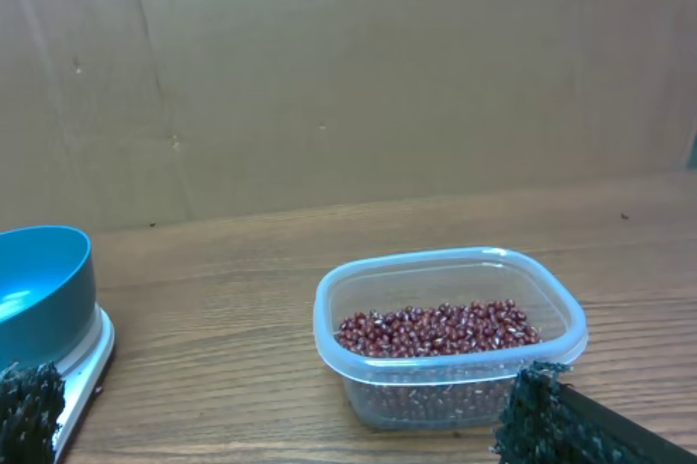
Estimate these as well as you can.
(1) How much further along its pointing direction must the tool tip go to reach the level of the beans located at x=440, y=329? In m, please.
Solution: 0.185
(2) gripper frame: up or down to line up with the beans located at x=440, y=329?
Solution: down
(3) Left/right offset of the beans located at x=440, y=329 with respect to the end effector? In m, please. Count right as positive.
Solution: 0.103
